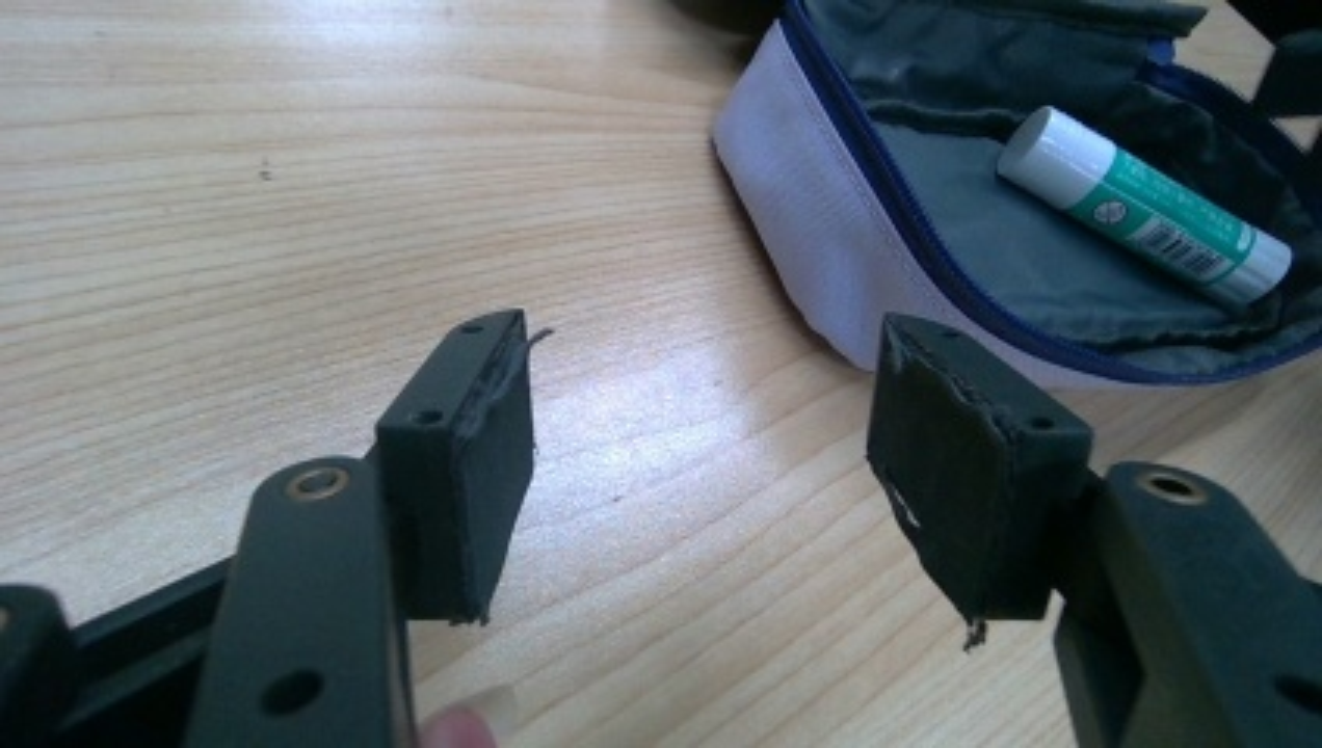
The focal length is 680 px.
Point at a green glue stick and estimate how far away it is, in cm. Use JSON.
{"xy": [1061, 163], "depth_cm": 22.1}
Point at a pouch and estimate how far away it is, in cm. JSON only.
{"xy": [887, 88], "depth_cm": 22.9}
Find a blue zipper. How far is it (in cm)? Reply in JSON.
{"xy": [1039, 344], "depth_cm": 14.4}
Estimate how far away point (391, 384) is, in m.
0.133
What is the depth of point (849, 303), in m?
0.160
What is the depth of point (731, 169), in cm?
18.8
